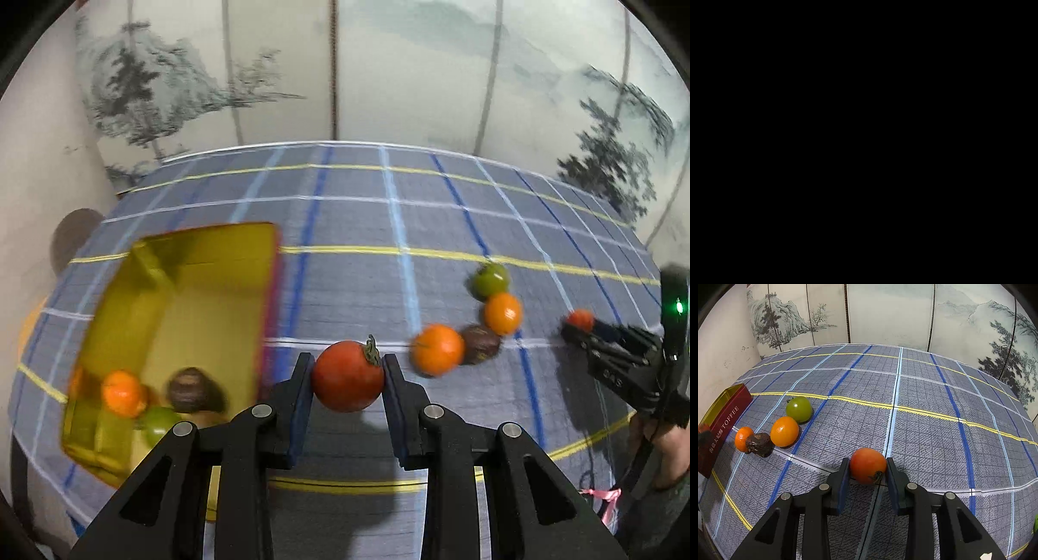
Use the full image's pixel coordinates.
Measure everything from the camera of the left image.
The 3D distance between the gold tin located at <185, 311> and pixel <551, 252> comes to 460 mm.
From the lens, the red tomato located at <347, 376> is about 97 mm away.
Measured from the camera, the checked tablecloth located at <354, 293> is 240 mm away.
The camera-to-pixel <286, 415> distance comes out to 77 mm.
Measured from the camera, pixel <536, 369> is 185 mm away.
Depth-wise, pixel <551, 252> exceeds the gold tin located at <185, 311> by 67 mm.
